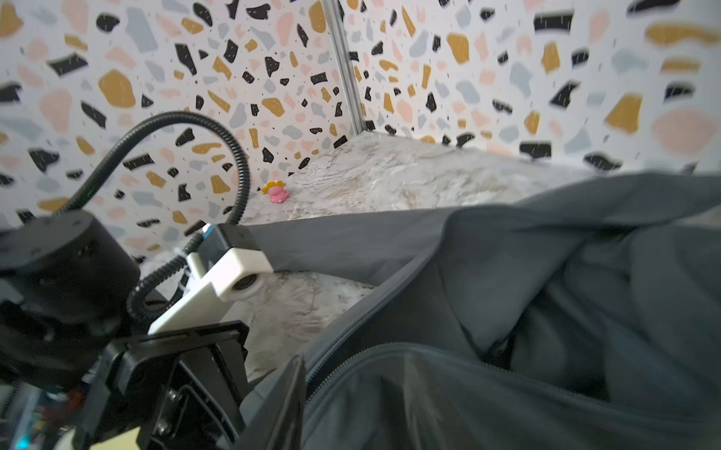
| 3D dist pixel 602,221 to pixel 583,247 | 0.030 m |
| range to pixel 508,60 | 0.452 m |
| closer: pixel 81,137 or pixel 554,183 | pixel 554,183 |
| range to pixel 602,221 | 0.264 m |
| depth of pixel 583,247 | 0.277 m |
